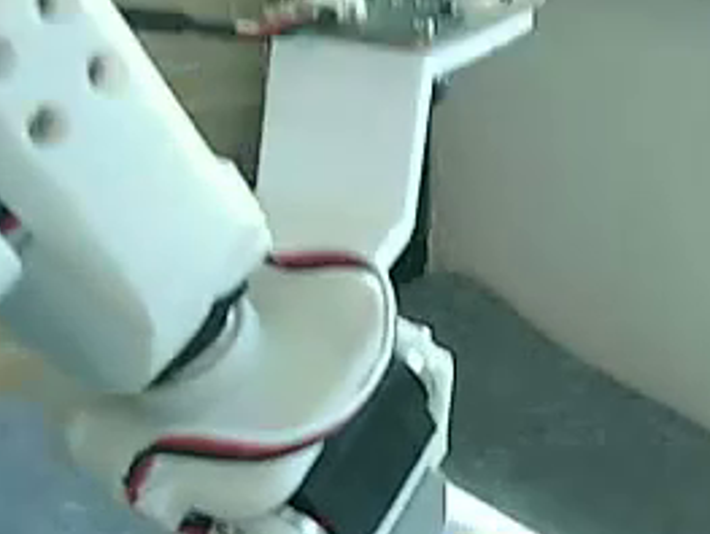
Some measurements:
[request] So how far away from us is point (292, 467) in this picture in cm?
[reply] Approximately 23.3 cm.
[request] So how far away from us is point (427, 246) in this picture in cm?
[reply] Approximately 86.3 cm.
[request] need distance point (103, 524) to point (287, 144)
I need it in cm.
[reply] Approximately 40.2 cm.
[request] From where this photo was taken, how far away is point (287, 144) in cm?
[reply] Approximately 25.3 cm.
[request] Let me know the depth of point (236, 484). I need it in cm.
[reply] Approximately 23.2 cm.
[request] Compare the depth of point (103, 524) and point (530, 66). Which is farther?
[reply] Point (530, 66).
[request] What depth would a depth sensor at the camera report for point (662, 179) in cm?
[reply] Approximately 65.3 cm.
